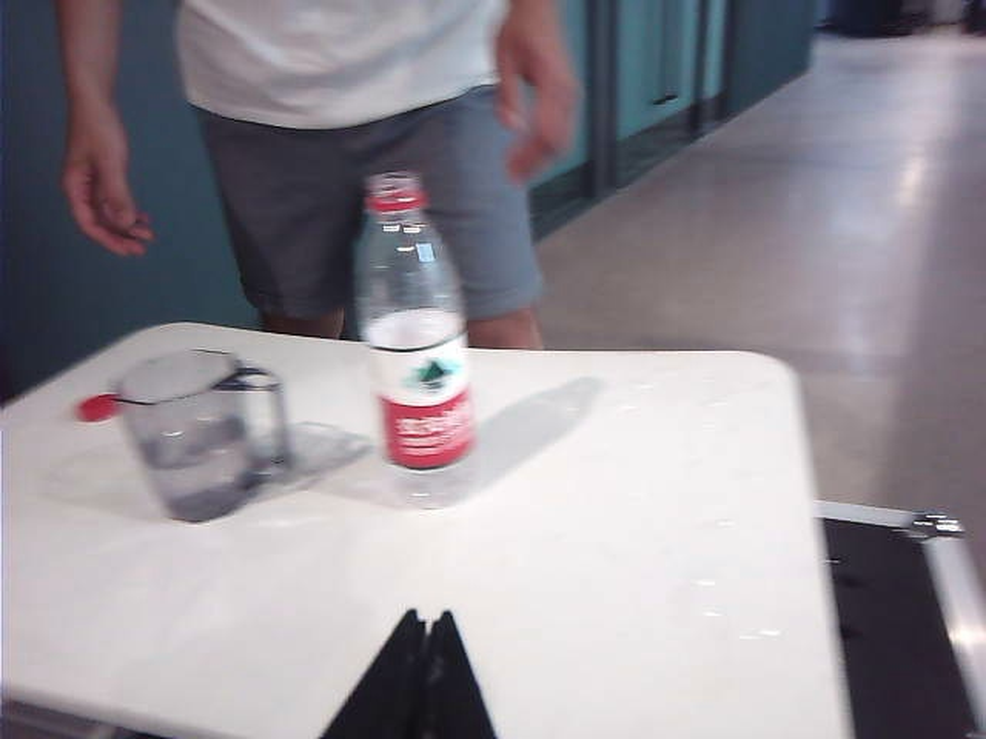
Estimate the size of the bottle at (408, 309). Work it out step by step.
True size ≈ 22.4 cm
Opposite edges: (388, 173), (439, 505)
Apparent size = √((439 - 388)² + (505 - 173)²) = 336 px
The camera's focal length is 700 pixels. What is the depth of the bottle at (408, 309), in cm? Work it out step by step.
Depth = focal length · true size / apparent size = 700 · 22.4 / 336 = 46.7 cm
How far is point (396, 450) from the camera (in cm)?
47.2
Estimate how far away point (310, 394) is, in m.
0.66
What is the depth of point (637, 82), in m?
3.65
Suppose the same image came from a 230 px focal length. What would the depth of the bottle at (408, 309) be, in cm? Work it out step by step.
Depth = focal length · true size / apparent size = 230 · 22.4 / 336 = 15.3 cm
